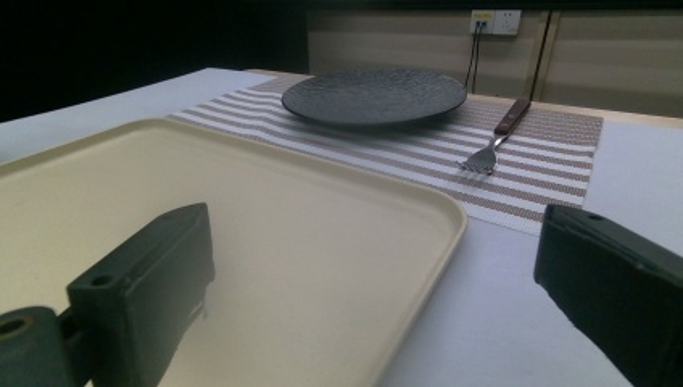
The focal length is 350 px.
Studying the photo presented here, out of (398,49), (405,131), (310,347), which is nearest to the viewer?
(310,347)

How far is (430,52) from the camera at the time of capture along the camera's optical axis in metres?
1.449

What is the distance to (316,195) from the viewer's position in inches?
9.88

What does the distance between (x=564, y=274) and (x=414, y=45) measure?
1557mm

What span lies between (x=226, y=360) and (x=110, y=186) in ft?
0.698

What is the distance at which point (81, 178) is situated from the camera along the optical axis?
0.990 feet

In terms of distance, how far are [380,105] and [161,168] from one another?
23.8cm

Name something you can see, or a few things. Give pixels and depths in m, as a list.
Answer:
- socket (488, 21): 1.304 m
- fork (493, 144): 0.306 m
- striped placemat (554, 131): 0.335 m
- cream tray (419, 200): 0.233 m
- dark round plate (374, 97): 0.426 m

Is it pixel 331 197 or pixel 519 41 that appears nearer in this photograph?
pixel 331 197

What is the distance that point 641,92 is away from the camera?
46.43 inches

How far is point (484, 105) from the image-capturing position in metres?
0.411

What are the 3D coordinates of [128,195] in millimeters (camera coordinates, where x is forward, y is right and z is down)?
(269, -165, 2)

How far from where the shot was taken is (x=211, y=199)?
0.842 feet

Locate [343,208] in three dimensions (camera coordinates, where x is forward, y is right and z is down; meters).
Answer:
(0.236, 0.002, 0.011)

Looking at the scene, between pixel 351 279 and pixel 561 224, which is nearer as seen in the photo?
pixel 561 224

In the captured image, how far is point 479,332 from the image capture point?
15.3cm

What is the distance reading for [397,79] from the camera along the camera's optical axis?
46.0cm

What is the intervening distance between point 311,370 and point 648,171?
28.4 cm
